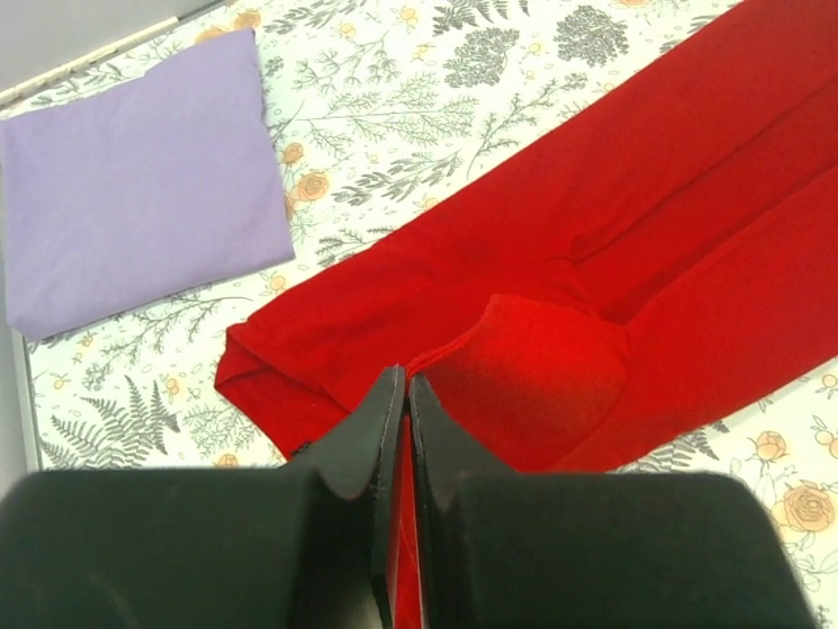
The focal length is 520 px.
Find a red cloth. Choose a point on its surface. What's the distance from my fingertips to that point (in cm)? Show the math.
Where the fingertips would meet: at (403, 381), depth ≈ 14.9 cm
Red cloth: at (626, 285), depth ≈ 36.1 cm
Ahead = object depth − fingertip depth = 36.1 − 14.9 = 21.2 cm
Right of the fingertips ≈ 15.5 cm
Down from the fingertips ≈ -4.2 cm
Straight-line distance = √(ahead² + right² + down²) = √(21.2² + 15.5² + (-4.2)²) = 26.6 cm
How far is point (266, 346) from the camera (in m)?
0.374
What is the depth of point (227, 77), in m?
0.455
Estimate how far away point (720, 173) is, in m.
0.369
